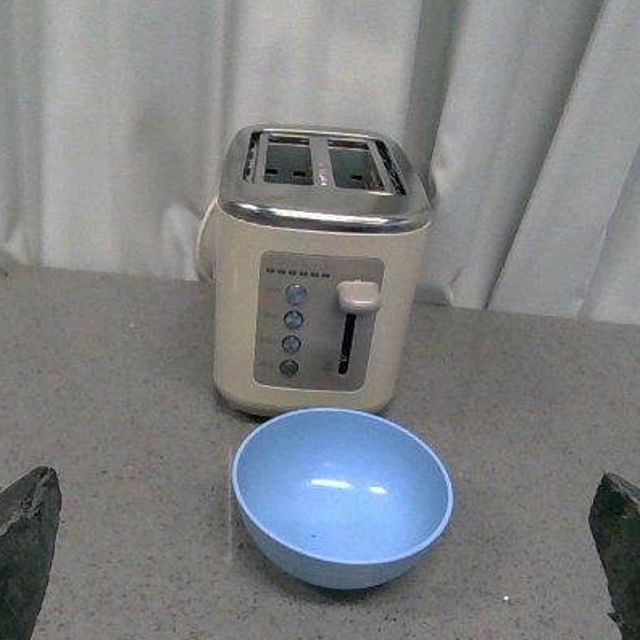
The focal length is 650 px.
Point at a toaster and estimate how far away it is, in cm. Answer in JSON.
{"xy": [320, 215], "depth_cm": 42.4}
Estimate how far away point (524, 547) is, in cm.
43.0
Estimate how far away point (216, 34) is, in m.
0.60
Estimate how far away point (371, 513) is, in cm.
43.7
